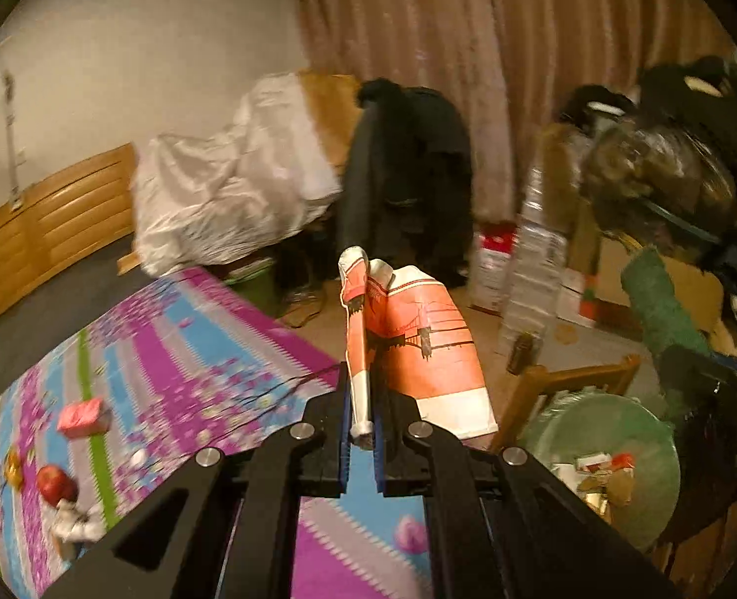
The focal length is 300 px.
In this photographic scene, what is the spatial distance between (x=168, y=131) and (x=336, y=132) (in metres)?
1.045

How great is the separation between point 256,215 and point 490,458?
1.254 m

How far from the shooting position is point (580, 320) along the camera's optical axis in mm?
646

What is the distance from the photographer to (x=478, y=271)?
1.339m

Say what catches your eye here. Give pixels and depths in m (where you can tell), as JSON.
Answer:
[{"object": "pink box", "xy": [83, 416]}, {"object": "wooden chair", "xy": [557, 378], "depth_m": 0.390}, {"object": "red apple", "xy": [56, 484]}, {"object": "purple-and-blue sheet", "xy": [202, 348], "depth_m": 0.509}, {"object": "crumpled white tissue", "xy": [76, 524]}, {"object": "dark coat", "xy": [409, 170], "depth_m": 1.055}]

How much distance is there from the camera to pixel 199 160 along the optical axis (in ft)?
3.897

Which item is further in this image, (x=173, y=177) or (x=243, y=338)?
(x=173, y=177)

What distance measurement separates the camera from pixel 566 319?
658 mm

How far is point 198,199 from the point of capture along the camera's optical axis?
3.523ft

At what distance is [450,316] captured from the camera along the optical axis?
13.3cm

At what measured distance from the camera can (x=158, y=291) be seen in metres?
0.746

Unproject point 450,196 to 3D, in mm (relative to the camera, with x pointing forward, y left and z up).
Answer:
(1130, -327, 407)

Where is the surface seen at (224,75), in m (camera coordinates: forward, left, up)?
(1.390, 0.918, 1.443)

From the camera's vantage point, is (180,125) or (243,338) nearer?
(243,338)

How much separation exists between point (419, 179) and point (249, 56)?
5.180 ft

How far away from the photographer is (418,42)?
110.2cm

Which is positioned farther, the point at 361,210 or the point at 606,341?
the point at 361,210

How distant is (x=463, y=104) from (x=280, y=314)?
1.291 meters
